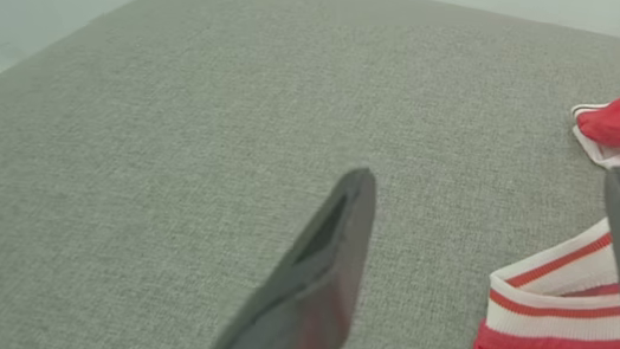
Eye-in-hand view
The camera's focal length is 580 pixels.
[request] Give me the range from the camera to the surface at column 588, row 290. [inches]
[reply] It's about 7.4 in away.
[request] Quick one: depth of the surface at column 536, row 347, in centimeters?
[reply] Close to 19.2 cm.
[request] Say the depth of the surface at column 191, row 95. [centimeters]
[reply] It's roughly 34.4 cm from the lens.
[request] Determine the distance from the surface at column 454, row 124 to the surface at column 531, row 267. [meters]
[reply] roughly 0.126 m
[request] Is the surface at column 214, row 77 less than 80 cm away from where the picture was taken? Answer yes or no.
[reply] yes
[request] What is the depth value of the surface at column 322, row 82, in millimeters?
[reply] 345 mm, roughly.
